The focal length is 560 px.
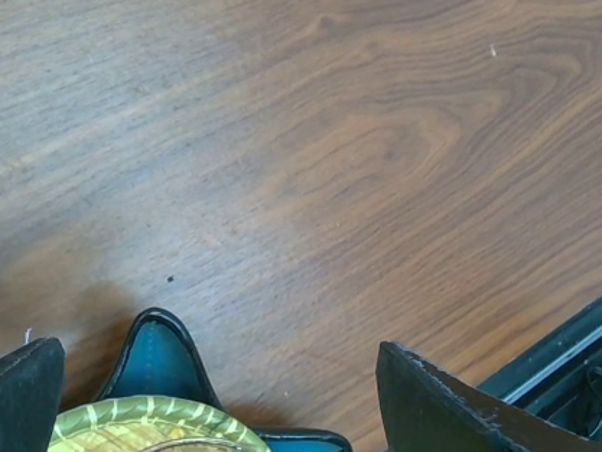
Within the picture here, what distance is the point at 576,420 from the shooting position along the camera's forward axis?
430 millimetres

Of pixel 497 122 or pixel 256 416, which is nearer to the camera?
pixel 256 416

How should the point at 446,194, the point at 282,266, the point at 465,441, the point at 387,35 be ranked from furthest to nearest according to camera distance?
the point at 446,194
the point at 387,35
the point at 282,266
the point at 465,441

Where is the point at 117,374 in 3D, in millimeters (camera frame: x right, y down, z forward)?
(-76, 62, 225)

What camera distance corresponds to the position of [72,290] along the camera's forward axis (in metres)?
0.253

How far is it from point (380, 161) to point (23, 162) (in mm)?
198

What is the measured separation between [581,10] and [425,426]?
420mm

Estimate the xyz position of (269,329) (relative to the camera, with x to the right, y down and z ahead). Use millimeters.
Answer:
(-18, 57, 306)

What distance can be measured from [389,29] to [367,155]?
76mm

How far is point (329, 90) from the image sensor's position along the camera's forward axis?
32.5cm

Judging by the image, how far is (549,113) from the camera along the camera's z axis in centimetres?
42.1

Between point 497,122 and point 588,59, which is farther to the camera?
point 588,59

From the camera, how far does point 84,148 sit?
0.256 m

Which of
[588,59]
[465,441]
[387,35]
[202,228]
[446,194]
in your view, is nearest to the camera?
[465,441]

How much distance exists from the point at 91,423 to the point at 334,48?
0.234 meters

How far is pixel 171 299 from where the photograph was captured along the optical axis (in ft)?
0.910

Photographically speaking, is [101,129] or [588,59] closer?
[101,129]

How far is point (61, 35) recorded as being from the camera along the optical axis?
251mm

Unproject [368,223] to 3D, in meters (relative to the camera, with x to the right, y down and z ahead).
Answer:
(0.039, -0.001, 0.340)

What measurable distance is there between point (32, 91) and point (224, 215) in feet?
0.354

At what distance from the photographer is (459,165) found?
14.84 inches

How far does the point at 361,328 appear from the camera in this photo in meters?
0.338
